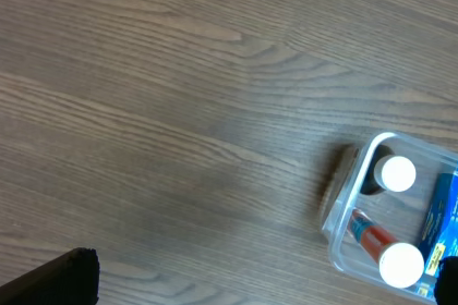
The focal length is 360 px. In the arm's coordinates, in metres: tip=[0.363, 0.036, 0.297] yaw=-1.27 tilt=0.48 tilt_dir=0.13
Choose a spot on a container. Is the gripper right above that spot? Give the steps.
Container: at (397, 208)
Where the gripper would land: (241, 178)
Offset right in the image ≈ 0.182 m
Offset up in the image ≈ -0.032 m
Image right, in the arm's axes = (cos(yaw), sin(yaw)) = (cos(-1.27), sin(-1.27)) = (0.296, -0.955)
Image up, in the arm's axes = (-sin(yaw), cos(yaw)) = (0.955, 0.296)
Move = offset right × image right + offset up × image up = 0.182 × (0.296, -0.955) + (-0.032) × (0.955, 0.296) = (0.023, -0.183) m
Goal = tip + move = (0.363, 0.036) + (0.023, -0.183) = (0.386, -0.147) m
Length of the move = √(0.023² + (-0.183)²) = 0.184 m
Lined up (within 0.02 m)? 0.184 ≥ 0.02, so no
